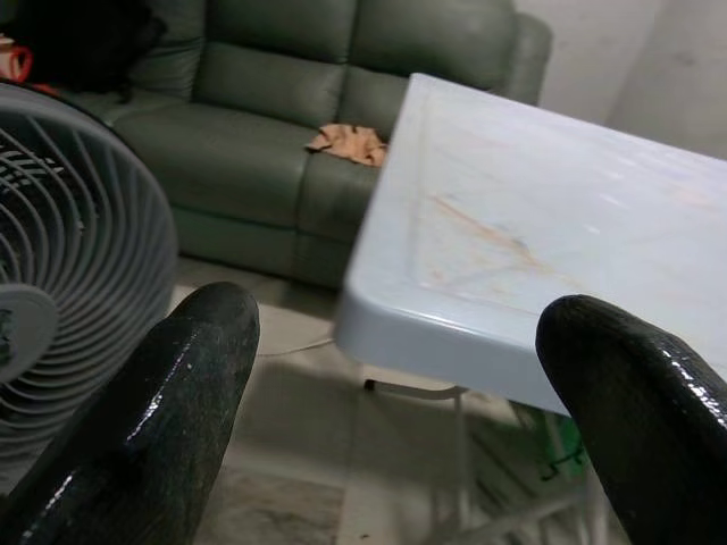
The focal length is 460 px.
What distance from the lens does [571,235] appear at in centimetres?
40.4

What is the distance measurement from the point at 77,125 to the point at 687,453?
0.887 feet

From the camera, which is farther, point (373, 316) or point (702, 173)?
point (702, 173)

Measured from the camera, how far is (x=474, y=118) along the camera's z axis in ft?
2.288

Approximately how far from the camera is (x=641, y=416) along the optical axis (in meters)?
0.070

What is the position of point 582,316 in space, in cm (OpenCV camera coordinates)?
(4.1, 0.8, 9.0)

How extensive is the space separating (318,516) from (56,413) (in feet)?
2.153

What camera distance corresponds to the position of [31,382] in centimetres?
28.5

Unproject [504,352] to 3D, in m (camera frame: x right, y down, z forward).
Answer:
(0.075, 0.043, 0.255)

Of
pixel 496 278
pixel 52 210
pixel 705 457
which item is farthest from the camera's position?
pixel 496 278

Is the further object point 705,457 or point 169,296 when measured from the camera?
point 169,296

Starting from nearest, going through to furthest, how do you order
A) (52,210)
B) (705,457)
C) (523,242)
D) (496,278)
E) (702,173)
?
(705,457) → (52,210) → (496,278) → (523,242) → (702,173)

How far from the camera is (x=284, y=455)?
3.054ft

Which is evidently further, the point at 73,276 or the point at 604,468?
the point at 73,276

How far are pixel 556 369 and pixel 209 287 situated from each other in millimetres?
74

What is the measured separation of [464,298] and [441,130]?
37.8 cm

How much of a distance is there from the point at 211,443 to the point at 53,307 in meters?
0.259

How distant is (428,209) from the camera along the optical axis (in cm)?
38.1

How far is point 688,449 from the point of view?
0.061 metres

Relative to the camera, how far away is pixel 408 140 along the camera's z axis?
0.531 m

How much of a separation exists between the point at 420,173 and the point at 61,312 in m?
0.314

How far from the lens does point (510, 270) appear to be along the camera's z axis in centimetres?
32.6

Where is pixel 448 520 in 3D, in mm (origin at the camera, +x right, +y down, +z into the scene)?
(148, 467, 871)
